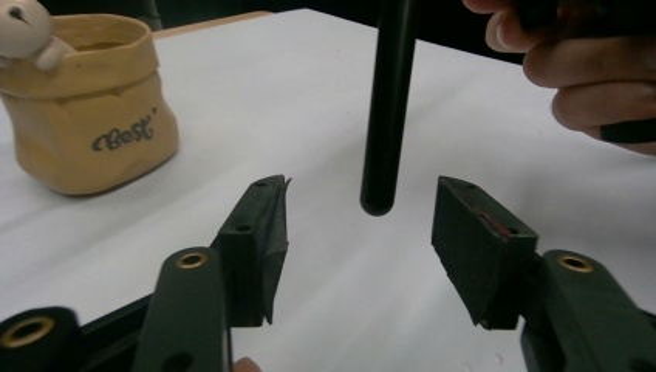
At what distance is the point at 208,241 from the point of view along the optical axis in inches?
6.82

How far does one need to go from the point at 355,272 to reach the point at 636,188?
0.22 metres

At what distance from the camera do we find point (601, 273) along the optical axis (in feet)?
0.21

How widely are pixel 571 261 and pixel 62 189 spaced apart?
0.23 metres

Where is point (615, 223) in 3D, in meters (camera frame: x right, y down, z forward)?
(0.175, 0.023, 0.204)

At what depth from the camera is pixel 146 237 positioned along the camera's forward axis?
0.17 m

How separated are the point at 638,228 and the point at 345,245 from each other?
0.18m

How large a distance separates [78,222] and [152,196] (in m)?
0.04

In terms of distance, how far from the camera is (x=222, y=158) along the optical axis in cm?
22.8

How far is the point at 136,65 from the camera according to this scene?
0.573 ft

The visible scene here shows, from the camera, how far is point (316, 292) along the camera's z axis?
0.15 m

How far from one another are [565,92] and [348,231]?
4.82 inches

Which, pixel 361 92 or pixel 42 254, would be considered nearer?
pixel 42 254

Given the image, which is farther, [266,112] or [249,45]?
[249,45]

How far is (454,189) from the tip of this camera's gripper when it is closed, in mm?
33

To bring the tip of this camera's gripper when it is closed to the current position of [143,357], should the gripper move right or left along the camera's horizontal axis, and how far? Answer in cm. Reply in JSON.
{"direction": "left", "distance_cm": 3.4}

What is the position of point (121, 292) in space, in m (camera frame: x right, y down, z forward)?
(-0.092, 0.047, 0.148)

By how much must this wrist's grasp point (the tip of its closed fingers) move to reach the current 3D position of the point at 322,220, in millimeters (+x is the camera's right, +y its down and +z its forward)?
(-13, 12, 77)

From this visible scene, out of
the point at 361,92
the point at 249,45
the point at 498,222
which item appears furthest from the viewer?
the point at 249,45

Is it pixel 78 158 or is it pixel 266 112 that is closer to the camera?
pixel 78 158

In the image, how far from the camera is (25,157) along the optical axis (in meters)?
0.18

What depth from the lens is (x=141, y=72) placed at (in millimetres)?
178

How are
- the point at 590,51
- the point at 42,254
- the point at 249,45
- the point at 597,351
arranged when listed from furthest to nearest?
the point at 249,45
the point at 42,254
the point at 590,51
the point at 597,351

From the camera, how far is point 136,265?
159mm

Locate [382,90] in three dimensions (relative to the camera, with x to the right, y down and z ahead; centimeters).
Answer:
(1.6, -2.8, 9.9)

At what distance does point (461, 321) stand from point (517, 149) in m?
0.17

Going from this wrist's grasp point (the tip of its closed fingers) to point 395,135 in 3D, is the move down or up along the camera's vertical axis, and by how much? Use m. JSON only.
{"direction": "up", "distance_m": 0.023}
